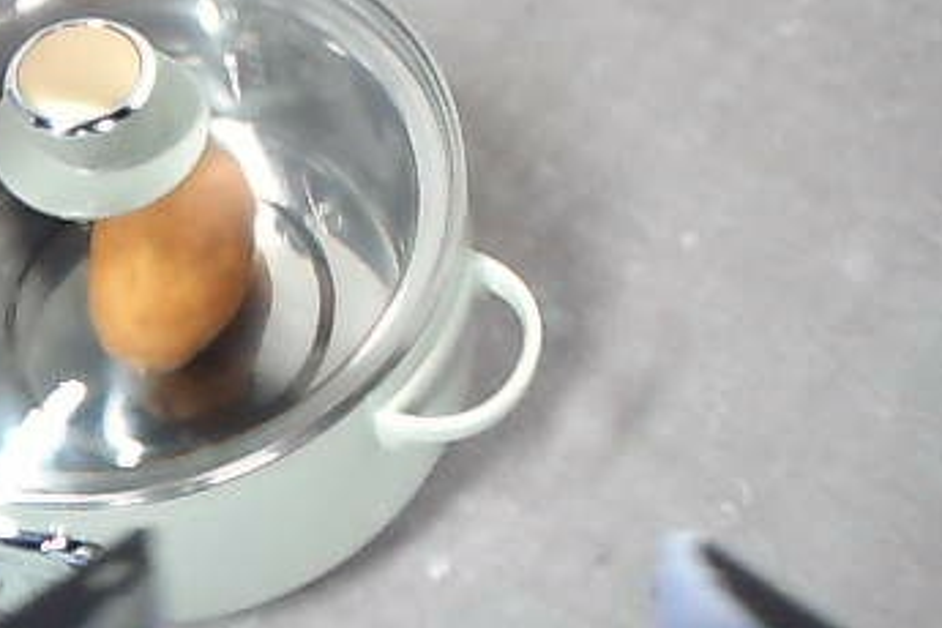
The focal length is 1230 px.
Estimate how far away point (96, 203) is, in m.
0.38
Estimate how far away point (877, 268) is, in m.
0.56
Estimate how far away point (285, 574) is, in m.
0.45
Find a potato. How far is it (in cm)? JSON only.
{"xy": [170, 277], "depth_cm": 44.1}
